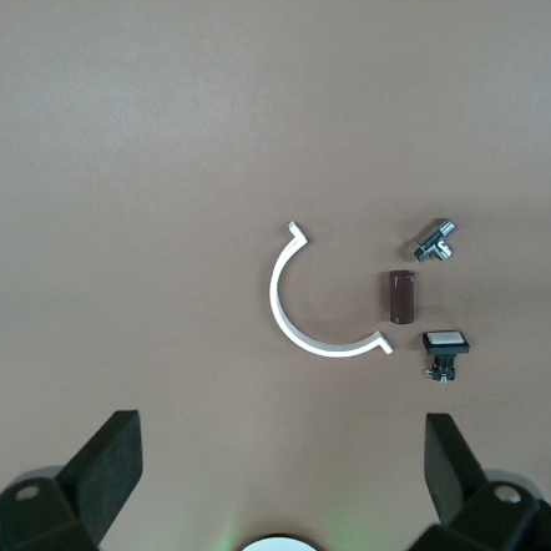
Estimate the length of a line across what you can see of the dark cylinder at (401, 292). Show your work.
Actual size ≈ 6.4 cm
Edge pixels: (401, 271), (401, 323)
Size in the image = 323 - 271 = 52 px
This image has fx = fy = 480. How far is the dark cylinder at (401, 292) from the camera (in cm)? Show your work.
Distance from the camera = focal length × actual size / size in the image = 480 × 6.4 / 52 = 59.1 cm
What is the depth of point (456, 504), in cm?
11.7
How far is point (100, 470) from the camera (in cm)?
12.3
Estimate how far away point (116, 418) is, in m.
0.152
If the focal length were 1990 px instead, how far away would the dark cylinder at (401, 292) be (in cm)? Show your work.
Distance from the camera = focal length × actual size / size in the image = 1990 × 6.4 / 52 = 244.9 cm
